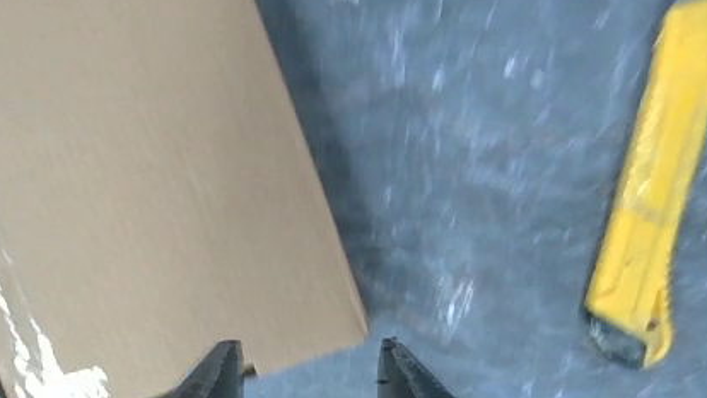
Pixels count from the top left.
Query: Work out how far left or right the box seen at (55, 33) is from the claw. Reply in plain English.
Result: I'd say 83 millimetres left.
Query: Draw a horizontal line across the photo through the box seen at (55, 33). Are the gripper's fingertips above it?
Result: No.
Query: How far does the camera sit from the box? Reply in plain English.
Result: Looks like 218 millimetres.
